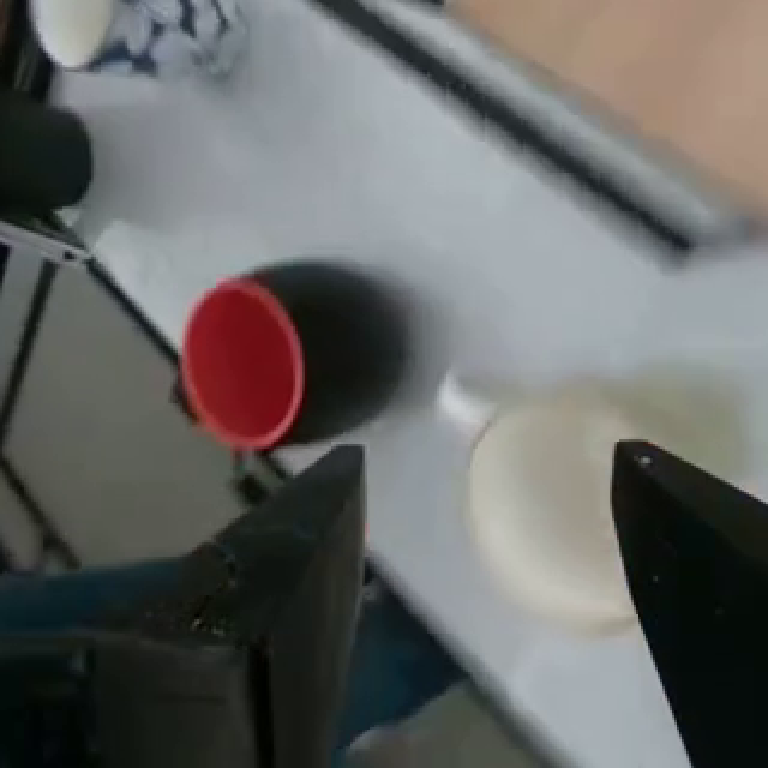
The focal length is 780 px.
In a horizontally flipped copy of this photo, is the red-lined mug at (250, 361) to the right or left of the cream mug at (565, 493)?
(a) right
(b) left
(a)
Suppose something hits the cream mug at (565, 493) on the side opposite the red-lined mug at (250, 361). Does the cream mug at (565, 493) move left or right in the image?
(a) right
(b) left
(b)
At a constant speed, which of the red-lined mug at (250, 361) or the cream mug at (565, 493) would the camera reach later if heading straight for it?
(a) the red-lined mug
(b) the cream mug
(a)
